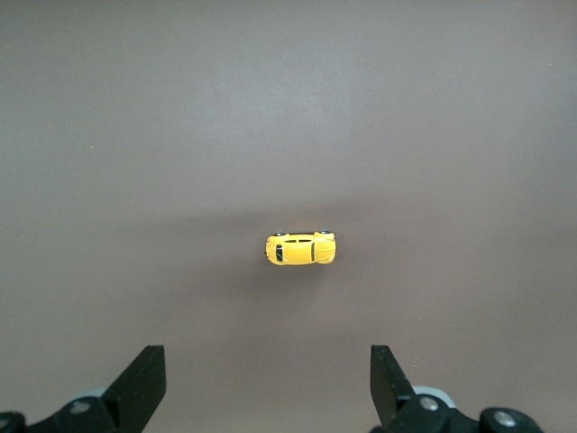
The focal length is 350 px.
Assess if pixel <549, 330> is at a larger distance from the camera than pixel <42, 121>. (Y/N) Y
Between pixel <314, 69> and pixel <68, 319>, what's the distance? 543 mm
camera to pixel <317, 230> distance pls 543 mm
